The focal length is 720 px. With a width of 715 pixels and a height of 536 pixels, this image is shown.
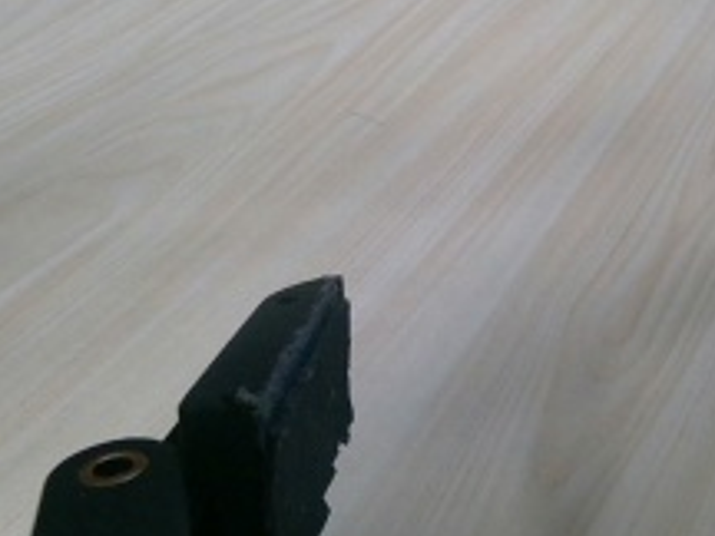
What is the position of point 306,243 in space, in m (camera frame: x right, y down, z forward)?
(-0.015, -0.008, 0.235)

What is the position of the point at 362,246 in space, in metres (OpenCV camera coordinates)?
(0.003, -0.007, 0.233)

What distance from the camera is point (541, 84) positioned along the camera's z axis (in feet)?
0.967

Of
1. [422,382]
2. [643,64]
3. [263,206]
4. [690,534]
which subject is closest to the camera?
[690,534]

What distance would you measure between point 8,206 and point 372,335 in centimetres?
13.0

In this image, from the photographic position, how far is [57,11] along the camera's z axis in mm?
344

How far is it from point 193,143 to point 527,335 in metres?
0.143

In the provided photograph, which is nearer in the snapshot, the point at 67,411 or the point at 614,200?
the point at 67,411

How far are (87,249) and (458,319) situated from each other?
116 mm

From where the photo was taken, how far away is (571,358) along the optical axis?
0.197m

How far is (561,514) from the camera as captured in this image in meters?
0.166

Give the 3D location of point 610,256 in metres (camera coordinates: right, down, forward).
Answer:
(0.082, -0.004, 0.224)

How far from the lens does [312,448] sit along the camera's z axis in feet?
0.277

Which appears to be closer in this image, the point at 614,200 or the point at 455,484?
the point at 455,484

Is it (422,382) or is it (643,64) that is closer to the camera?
(422,382)

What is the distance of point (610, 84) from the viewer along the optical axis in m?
0.294

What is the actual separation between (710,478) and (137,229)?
186 mm

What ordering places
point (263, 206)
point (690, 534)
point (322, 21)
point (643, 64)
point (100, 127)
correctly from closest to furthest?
point (690, 534), point (263, 206), point (100, 127), point (643, 64), point (322, 21)

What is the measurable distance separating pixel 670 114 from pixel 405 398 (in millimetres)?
174

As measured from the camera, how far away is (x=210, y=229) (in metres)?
0.242

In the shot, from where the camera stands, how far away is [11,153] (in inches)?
10.75

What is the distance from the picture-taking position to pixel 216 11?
34.2 centimetres

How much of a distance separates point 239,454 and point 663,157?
0.767 feet
